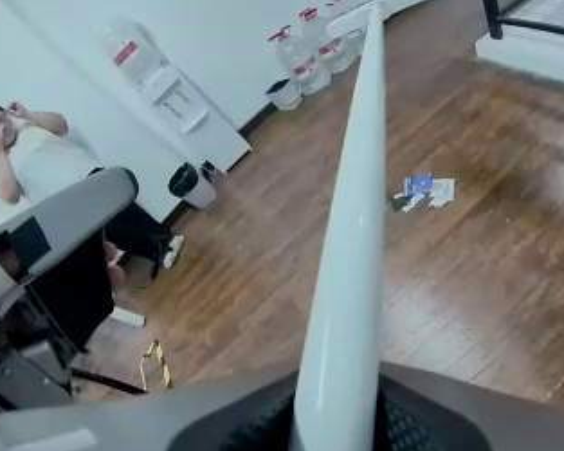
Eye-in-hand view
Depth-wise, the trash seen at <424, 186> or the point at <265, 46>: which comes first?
the trash seen at <424, 186>
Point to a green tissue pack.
I don't see a green tissue pack.
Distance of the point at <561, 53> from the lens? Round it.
roughly 69 cm
